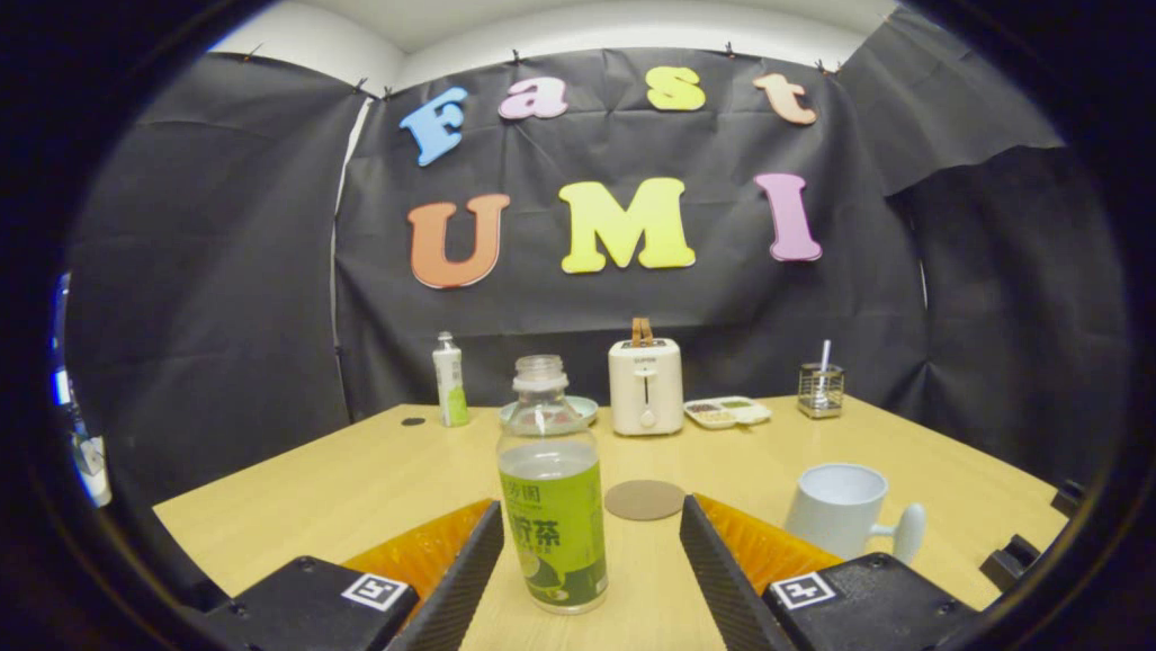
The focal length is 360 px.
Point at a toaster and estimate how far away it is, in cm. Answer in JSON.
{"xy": [644, 385], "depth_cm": 60.8}
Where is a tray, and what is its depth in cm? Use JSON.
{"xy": [726, 410], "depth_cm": 66.8}
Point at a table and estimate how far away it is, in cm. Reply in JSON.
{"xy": [372, 481], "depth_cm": 39.6}
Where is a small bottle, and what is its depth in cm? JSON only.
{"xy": [449, 382], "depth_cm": 68.6}
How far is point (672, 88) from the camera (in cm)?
83.4
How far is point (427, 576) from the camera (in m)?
0.080
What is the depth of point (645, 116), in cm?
86.9
